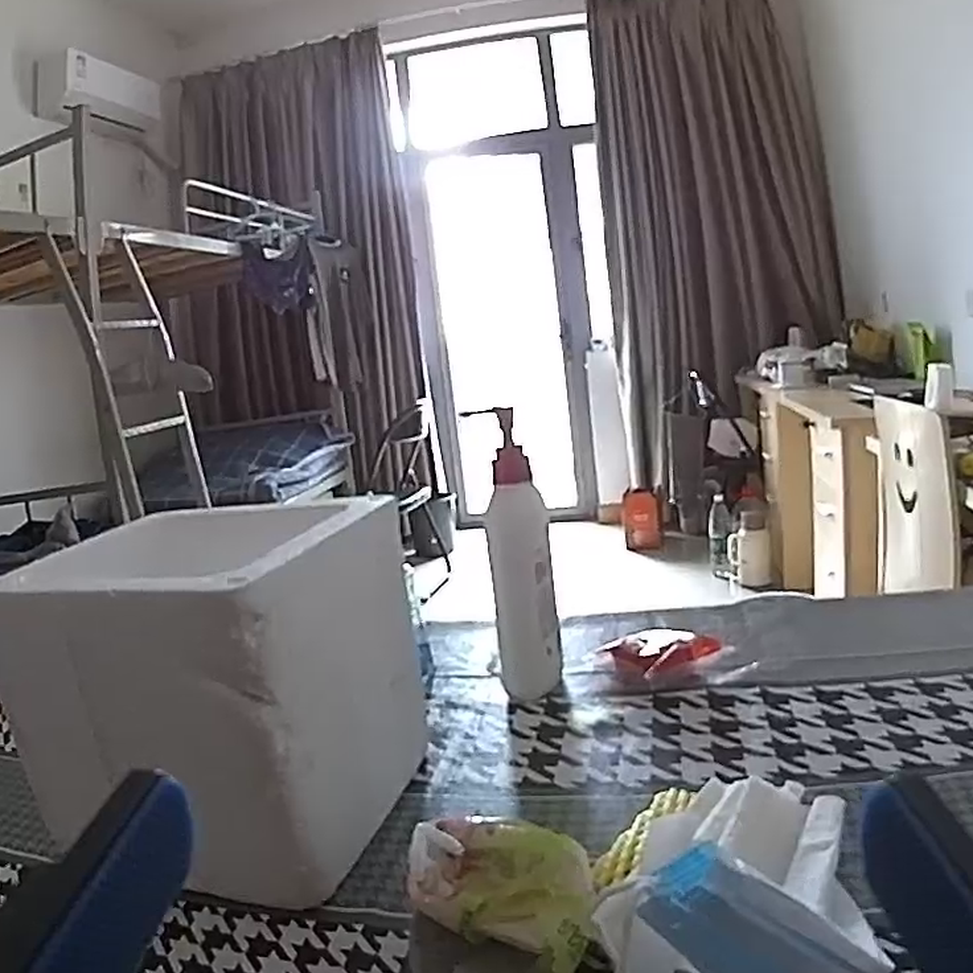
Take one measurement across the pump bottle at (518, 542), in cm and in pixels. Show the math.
Physical size ≈ 19.8 cm
Opposite edges: (504, 408), (535, 700)
Size in the image = √((535 − 504)² + (700 − 408)²) = 294 px
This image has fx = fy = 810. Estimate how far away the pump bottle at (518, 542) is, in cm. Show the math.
Distance = focal length × physical size ÷ size in the image = 810 × 19.8 ÷ 294 = 54.6 cm
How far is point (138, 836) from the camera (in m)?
0.09
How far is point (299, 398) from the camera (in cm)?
409.8
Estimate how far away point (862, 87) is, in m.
2.66
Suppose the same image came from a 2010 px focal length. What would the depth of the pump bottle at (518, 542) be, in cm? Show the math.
Distance = focal length × physical size ÷ size in the image = 2010 × 19.8 ÷ 294 = 135.4 cm
